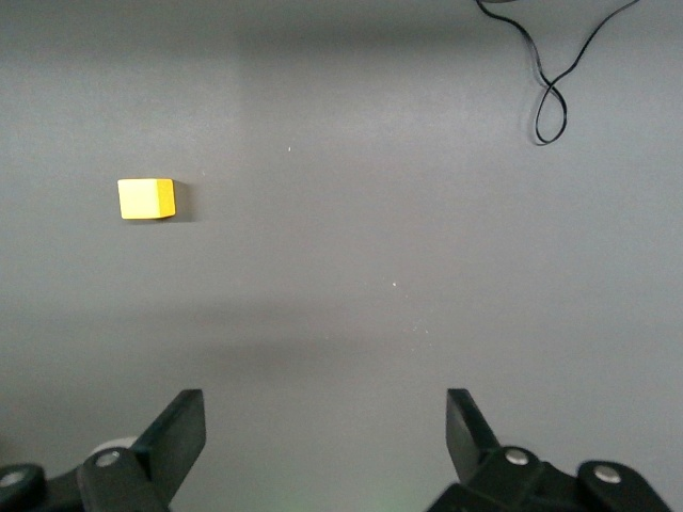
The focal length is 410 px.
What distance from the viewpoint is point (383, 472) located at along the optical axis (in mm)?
641

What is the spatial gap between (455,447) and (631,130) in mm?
580

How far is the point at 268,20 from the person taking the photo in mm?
526

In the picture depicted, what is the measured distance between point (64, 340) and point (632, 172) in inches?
33.18

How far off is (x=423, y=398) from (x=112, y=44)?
2.136 ft

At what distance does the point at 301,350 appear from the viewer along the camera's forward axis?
1.990 ft

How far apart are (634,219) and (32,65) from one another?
835mm

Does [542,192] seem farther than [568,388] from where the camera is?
No

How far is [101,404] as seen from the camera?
2.062 ft

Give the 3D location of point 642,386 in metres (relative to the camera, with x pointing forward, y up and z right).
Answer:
(0.608, -0.192, 0.444)

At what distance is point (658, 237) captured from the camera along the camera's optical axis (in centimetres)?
56.6

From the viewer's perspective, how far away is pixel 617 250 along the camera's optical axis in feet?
1.872

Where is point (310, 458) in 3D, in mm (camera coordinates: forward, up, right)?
(638, -312, -53)

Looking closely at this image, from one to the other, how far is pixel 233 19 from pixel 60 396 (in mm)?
605

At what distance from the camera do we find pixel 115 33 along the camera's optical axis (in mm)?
532

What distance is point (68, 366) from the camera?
61.8cm

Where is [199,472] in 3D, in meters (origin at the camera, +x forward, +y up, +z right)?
(0.647, -0.339, -0.229)

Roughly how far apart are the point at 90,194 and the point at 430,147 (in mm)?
474

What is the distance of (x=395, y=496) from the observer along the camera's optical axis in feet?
2.127

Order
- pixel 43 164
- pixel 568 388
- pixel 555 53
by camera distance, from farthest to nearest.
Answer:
pixel 568 388 → pixel 43 164 → pixel 555 53

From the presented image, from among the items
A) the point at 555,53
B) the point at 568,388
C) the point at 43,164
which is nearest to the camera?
the point at 555,53

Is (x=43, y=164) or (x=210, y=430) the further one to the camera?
(x=210, y=430)
